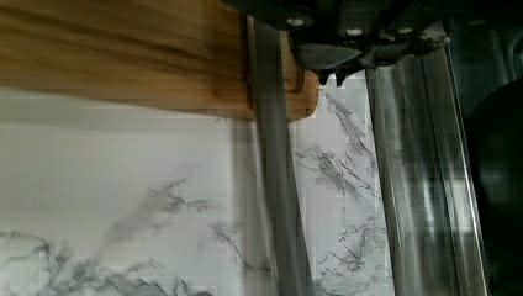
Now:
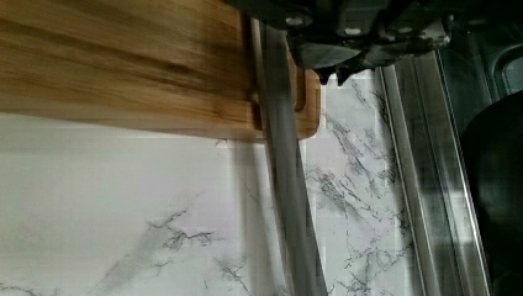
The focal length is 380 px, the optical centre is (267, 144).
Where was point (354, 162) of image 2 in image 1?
[356, 142]
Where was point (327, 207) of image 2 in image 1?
[324, 184]
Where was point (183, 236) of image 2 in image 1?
[181, 202]
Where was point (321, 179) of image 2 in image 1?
[320, 157]
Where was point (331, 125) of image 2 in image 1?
[333, 106]
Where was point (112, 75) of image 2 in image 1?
[116, 57]
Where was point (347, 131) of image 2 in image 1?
[350, 112]
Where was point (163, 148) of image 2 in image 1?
[165, 123]
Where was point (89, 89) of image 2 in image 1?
[95, 69]
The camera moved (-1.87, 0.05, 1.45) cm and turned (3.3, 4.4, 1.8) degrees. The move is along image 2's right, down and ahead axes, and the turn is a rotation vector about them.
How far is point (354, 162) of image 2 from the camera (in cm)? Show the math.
Match in image 1: (356, 142)
Lens distortion: small
Without the rotation = (356, 142) rotated by (-3.3, -4.4, -1.8) degrees = (326, 161)
Disparity in x = 326 - 354 = -28 px
Pixels from centre = 326 - 267 = 59 px
Depth = (focal length · move right - pixels from centre · move ahead) / disparity = (380 · (-1.87) - 59 · 1.45) / (-28) = (-710.6 - 85.55) / (-28) = -796.15 / (-28) = 28.4 cm
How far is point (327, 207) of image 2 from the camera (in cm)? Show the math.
Match in image 1: (324, 184)
Lens distortion: small
Without the rotation = (324, 184) rotated by (-3.3, -4.4, -1.8) degrees = (296, 204)
Disparity in x = 296 - 327 = -31 px
Pixels from centre = 296 - 267 = 29 px
Depth = (focal length · move right - pixels from centre · move ahead) / disparity = (380 · (-1.87) - 29 · 1.45) / (-31) = (-710.6 - 42.05) / (-31) = -752.65 / (-31) = 24.3 cm
